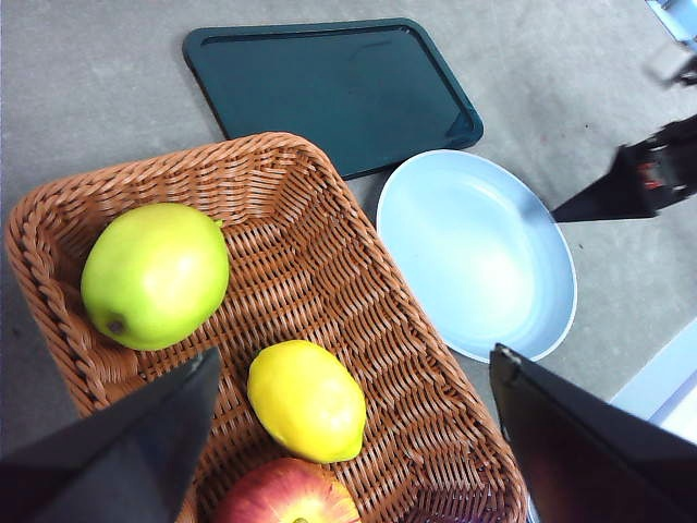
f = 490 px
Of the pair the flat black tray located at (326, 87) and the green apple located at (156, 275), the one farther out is the flat black tray.
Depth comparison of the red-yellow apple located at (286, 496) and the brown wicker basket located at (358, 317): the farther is the brown wicker basket.
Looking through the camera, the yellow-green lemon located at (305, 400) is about ten inches away.
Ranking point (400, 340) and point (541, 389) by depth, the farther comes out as point (400, 340).
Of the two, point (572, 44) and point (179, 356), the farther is point (572, 44).
